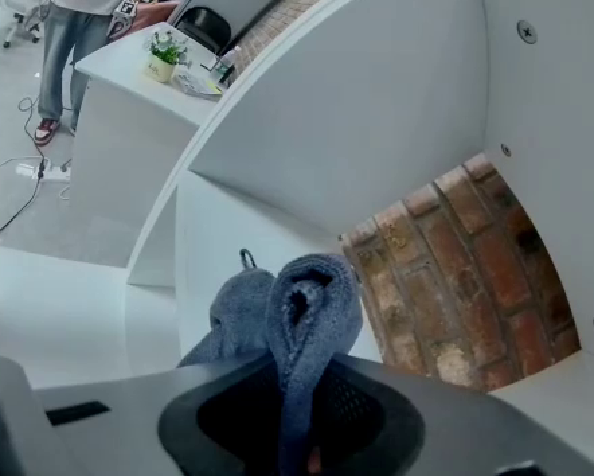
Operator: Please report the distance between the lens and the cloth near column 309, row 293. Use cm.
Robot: Around 8.0 centimetres.
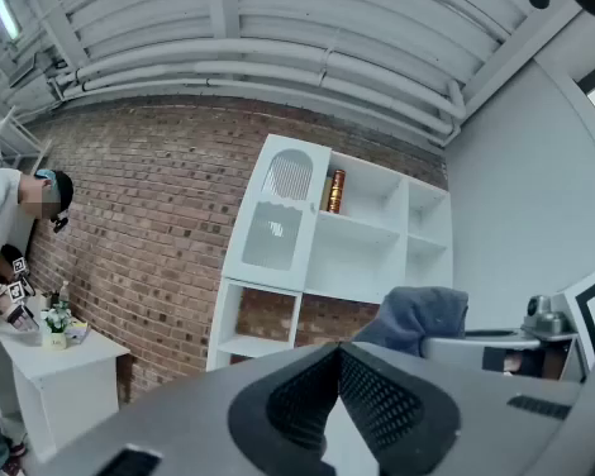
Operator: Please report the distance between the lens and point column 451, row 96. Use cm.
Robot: Around 95.9 centimetres.
